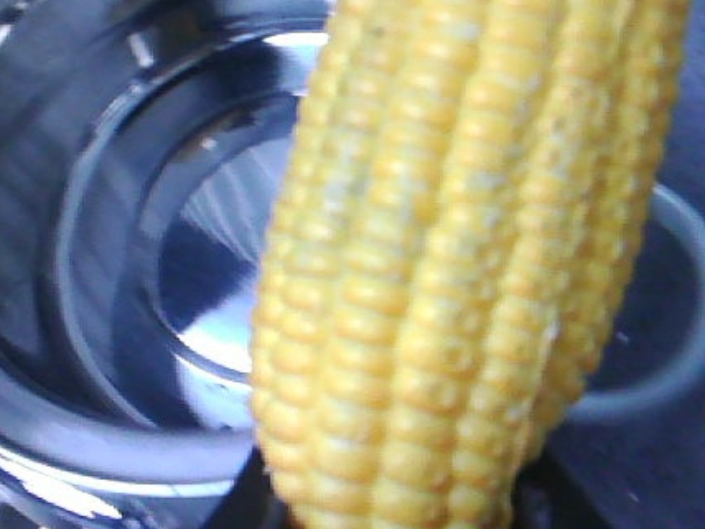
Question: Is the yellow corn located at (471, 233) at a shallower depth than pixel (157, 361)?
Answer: yep

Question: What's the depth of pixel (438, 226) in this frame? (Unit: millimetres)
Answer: 81 mm

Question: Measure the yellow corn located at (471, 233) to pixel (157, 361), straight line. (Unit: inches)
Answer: 10.8 in

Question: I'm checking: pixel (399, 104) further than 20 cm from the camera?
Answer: nope

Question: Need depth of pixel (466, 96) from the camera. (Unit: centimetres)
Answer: 8.1 cm

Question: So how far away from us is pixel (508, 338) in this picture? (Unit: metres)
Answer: 0.081 m

